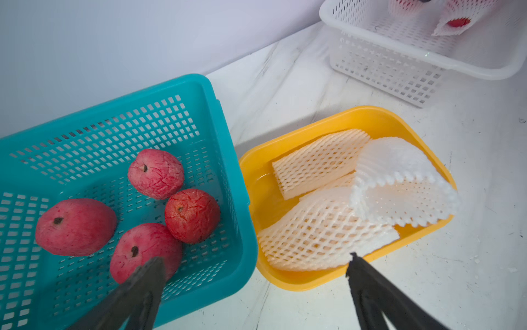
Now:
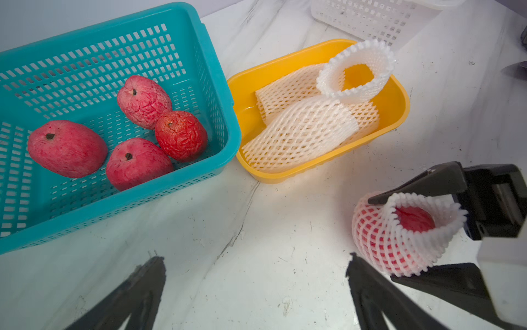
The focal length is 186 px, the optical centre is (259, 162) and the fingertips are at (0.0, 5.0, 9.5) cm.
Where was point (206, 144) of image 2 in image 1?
[219, 220]
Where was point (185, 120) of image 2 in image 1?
[196, 205]
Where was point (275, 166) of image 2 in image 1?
[297, 264]
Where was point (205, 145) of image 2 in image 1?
[218, 221]
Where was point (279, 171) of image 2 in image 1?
[302, 269]
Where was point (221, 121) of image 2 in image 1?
[234, 218]
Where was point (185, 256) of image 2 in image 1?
out of view
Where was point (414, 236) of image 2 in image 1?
out of view
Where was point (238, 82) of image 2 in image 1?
[253, 157]
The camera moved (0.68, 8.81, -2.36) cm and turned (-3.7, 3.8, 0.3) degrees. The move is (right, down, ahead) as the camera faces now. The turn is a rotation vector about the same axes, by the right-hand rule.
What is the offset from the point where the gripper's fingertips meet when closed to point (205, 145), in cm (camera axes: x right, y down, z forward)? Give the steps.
Same point in image 1: (218, 221)
Lens distortion: small
Without the rotation = (218, 221) rotated by (3.7, -3.8, -0.3) degrees = (206, 209)
Shift in y = 209 − 145 = 64 px
Pixels from centre = 209 − 162 = 47 px
Depth = (focal length × move down − pixels from centre × move ahead) / shift = (186 × 8.81 − 47 × (-2.36)) / 64 = (1638.66 − (-110.92)) / 64 = 1749.58 / 64 = 27.3 cm
Right of the camera = (x − centre x) × depth / focal length = (205 − 259) × 27.3 / 186 = -7.9 cm
Down from the camera = (y − centre y) × depth / focal length = (145 − 162) × 27.3 / 186 = -2.5 cm
From the fingertips = (right, down, depth) − fingertips = (-7.9, -2.5, 27.3) − (0.0, 5.0, 9.5) = (-7.9, -7.5, 17.8) cm
Between the fingers? no
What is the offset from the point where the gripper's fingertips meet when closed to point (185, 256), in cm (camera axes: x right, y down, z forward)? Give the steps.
Same point in image 1: out of view, so can't triangulate
Depth by eye ≈ 24.9 cm
Right of the camera ≈ -9.9 cm
Down from the camera ≈ 11.7 cm
From the fingertips = (right, down, depth) − fingertips = (-9.9, 11.7, 24.9) − (0.0, 5.0, 9.5) = (-9.9, 6.7, 15.4) cm
Between the fingers? no
